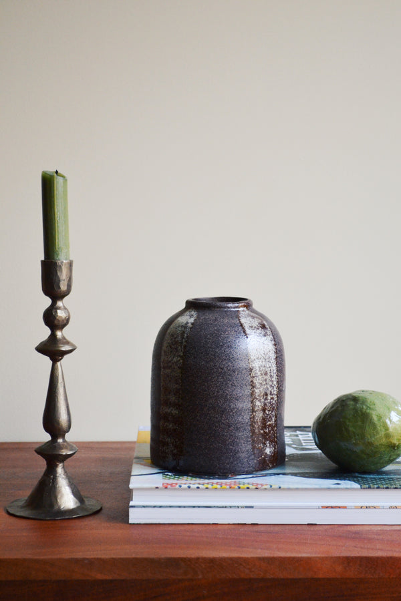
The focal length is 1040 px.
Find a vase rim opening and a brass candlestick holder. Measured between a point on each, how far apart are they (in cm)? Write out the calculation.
Vase rim opening: at (220, 302), depth: about 88.8 cm
Brass candlestick holder: at (55, 415), depth: about 86.6 cm
Offset across the image: about 16.7 cm
Depth offset = 88.8 - 86.6 = 2.2 cm
Straight-line distance = sqrt(offset across the image^2 + depth offset^2) = sqrt(16.7^2 + 2.2^2) = 16.8 cm
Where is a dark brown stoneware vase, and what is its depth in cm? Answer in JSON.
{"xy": [217, 390], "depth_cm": 86.2}
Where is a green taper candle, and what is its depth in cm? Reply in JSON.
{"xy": [55, 216], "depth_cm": 84.5}
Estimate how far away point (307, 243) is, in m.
1.171
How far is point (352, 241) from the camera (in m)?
1.177
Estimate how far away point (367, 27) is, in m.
1.156
